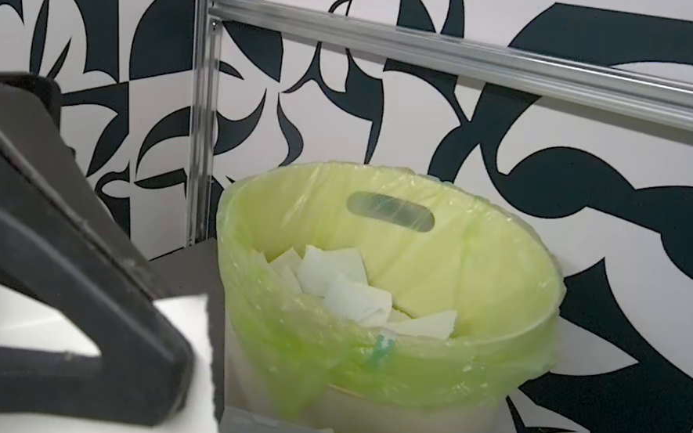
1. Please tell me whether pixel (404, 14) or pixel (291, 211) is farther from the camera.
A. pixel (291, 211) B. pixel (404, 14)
B. pixel (404, 14)
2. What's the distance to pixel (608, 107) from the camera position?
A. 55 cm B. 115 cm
A. 55 cm
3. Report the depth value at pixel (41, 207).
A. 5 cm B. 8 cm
B. 8 cm
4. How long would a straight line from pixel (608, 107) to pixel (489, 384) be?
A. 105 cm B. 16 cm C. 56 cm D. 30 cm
D. 30 cm
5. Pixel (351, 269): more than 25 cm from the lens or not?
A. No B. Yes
B. Yes
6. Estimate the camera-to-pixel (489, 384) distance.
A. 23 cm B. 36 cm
B. 36 cm
